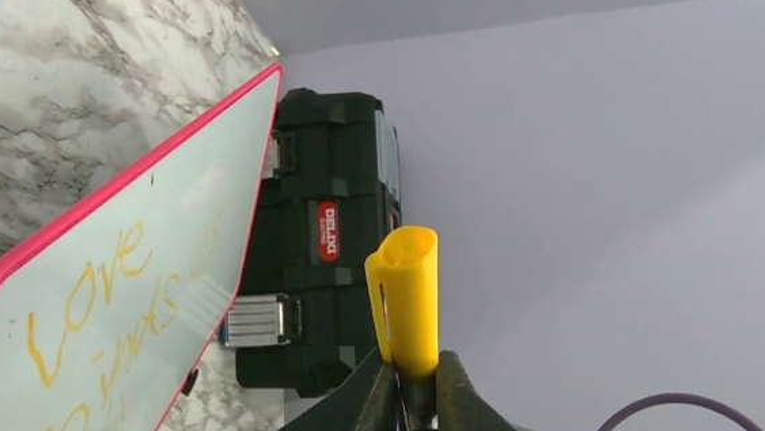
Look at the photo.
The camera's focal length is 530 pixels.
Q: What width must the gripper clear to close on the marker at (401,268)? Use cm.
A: 1.4 cm
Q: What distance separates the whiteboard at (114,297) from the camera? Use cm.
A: 30.2 cm
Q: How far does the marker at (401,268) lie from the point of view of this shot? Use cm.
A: 10.5 cm
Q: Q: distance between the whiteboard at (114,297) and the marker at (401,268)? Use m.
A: 0.264 m
